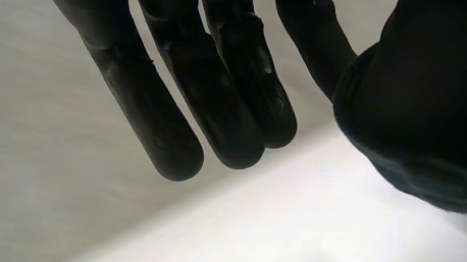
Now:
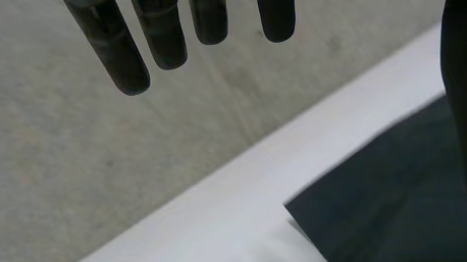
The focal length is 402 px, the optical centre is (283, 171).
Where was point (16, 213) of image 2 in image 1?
[77, 184]
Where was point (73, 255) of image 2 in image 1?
[122, 226]
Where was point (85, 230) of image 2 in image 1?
[133, 206]
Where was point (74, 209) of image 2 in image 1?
[126, 186]
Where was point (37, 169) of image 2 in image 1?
[97, 147]
